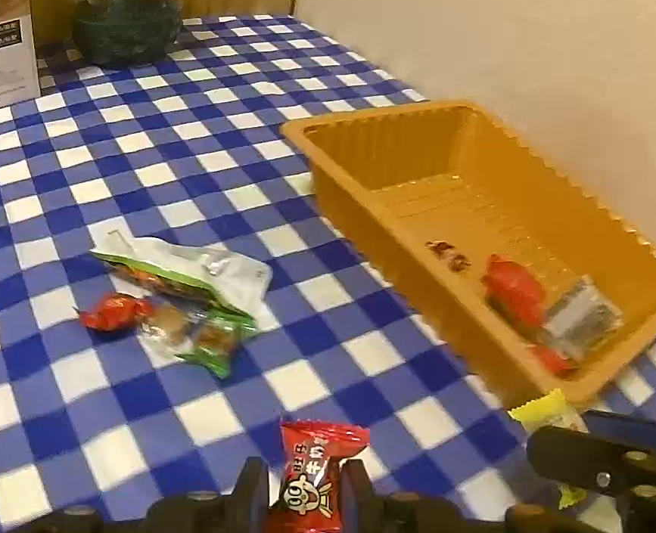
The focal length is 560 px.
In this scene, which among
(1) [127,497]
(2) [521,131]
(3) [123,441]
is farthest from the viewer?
(2) [521,131]

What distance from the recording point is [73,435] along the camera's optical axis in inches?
10.23

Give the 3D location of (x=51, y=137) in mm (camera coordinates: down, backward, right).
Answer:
(-120, -448, -242)

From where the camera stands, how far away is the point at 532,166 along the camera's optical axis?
1.489 feet

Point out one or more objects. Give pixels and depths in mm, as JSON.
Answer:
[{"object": "red candy", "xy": [315, 489], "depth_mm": 139}]

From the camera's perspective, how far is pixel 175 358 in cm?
30.7

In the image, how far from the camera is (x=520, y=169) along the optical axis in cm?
46.2

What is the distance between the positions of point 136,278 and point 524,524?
29.2 centimetres

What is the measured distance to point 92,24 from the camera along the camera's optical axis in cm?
51.7

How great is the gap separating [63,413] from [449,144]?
0.386 meters

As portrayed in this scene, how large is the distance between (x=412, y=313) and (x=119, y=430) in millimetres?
199

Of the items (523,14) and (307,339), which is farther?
(523,14)

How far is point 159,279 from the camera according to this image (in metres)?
0.324

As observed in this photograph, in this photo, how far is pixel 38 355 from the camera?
0.290m

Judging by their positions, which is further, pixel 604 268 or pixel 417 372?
pixel 604 268

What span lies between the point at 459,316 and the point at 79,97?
422 mm

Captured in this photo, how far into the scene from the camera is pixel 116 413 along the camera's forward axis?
0.896ft

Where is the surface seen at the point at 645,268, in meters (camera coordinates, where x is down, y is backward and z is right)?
(-0.005, -0.386, 0.245)
